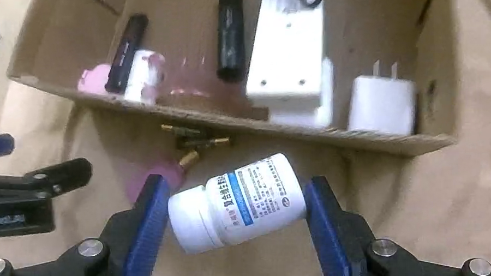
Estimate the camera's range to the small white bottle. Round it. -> About 0.11 metres
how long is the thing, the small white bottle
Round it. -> About 0.05 metres
